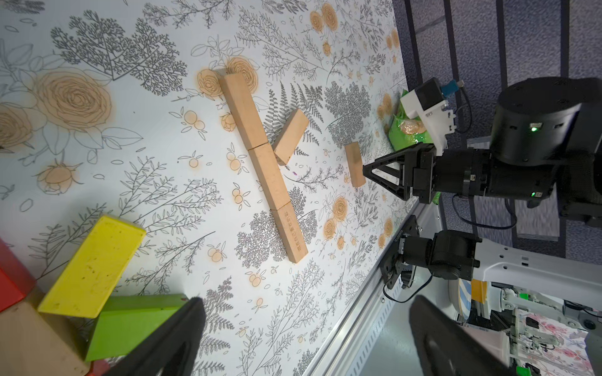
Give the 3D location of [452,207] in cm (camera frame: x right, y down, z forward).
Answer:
(50.0, 6.6, 70.9)

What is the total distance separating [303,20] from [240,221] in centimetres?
28.7

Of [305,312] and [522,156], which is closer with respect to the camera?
[522,156]

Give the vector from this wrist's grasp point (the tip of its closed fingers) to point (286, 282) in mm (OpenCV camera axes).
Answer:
(-23, 71, 189)

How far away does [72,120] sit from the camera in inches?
6.11

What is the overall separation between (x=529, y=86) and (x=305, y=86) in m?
0.26

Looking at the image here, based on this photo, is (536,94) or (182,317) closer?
(182,317)

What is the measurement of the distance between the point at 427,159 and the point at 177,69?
11.95 inches

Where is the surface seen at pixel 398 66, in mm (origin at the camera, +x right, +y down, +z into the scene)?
(240, -284, 534)

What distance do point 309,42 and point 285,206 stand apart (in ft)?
0.78

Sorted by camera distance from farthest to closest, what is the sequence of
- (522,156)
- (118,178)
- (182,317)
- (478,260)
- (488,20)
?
(488,20) > (478,260) > (522,156) > (118,178) > (182,317)

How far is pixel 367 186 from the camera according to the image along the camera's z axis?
0.42 m

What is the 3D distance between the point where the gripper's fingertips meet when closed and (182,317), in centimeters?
4.9

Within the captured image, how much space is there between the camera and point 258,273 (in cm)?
25.6

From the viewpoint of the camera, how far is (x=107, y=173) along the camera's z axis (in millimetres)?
167

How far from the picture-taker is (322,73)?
13.39 inches

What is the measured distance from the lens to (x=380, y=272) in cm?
45.4

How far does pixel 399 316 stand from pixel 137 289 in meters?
0.54

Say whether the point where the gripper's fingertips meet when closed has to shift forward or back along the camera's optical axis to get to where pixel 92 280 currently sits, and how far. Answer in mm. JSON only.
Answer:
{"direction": "forward", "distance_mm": 44}

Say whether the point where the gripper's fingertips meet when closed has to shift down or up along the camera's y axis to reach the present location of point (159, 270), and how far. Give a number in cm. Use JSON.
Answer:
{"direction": "down", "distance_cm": 2.0}

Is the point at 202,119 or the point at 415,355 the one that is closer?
the point at 202,119

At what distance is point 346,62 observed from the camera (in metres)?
0.39

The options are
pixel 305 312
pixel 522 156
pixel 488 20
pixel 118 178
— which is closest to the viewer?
pixel 118 178

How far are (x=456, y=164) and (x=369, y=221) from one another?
188mm

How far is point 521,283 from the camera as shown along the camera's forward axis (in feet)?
1.18

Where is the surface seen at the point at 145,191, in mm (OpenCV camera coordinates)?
(-137, 4, 184)

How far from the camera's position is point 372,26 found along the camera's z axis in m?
0.45
